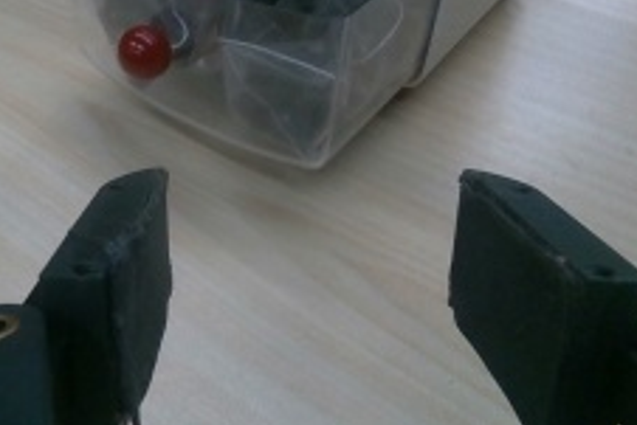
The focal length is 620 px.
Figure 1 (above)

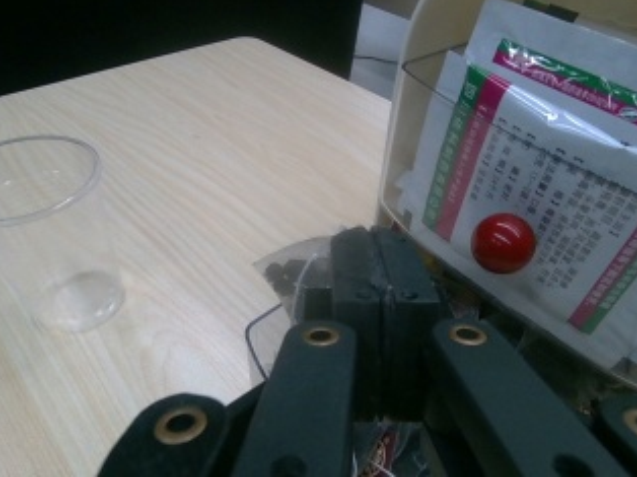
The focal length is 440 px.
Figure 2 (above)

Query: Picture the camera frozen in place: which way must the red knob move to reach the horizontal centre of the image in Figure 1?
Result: right
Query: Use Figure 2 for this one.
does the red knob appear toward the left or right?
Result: right
